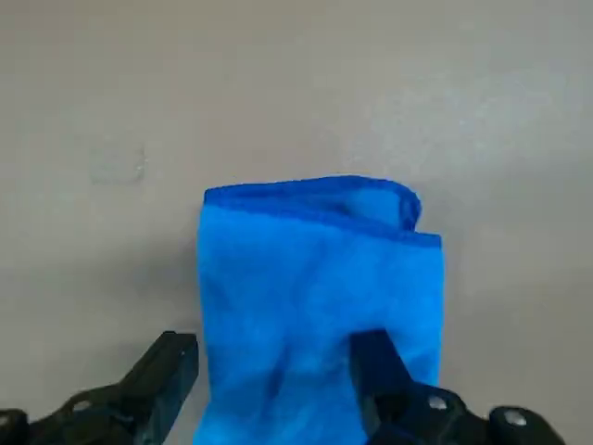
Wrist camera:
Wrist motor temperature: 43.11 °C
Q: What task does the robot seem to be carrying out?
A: Folding or picking up a cloth
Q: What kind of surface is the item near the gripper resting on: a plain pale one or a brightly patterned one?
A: A plain pale surface
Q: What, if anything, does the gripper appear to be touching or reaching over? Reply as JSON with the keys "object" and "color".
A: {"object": "cloth", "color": "blue"}
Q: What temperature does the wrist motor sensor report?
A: 43.11 °C
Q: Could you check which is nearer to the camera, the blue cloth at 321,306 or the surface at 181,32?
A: The blue cloth at 321,306
